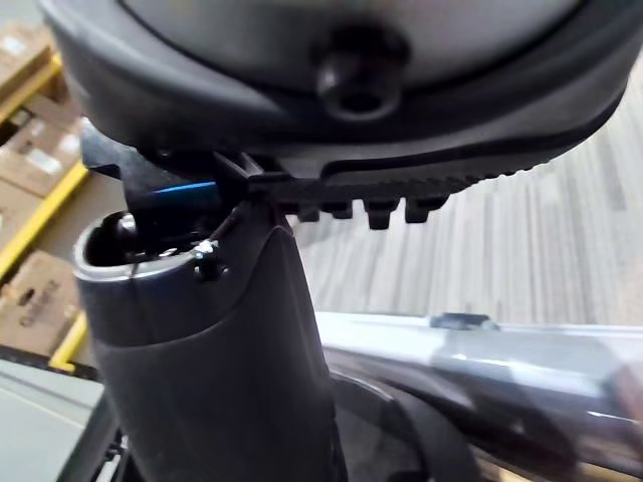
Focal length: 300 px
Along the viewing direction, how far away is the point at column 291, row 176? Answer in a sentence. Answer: The depth is 7.1 centimetres.
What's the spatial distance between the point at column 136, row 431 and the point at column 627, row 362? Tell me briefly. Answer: Looks like 13.8 centimetres.
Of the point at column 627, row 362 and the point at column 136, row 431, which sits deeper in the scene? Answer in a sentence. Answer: The point at column 627, row 362 is farther.
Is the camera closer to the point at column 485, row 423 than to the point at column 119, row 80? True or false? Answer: false
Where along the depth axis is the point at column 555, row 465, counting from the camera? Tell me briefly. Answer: Roughly 10.2 centimetres.
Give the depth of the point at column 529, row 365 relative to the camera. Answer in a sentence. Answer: That's 10.5 centimetres.
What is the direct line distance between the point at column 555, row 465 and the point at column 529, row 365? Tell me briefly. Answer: Around 3.4 centimetres.
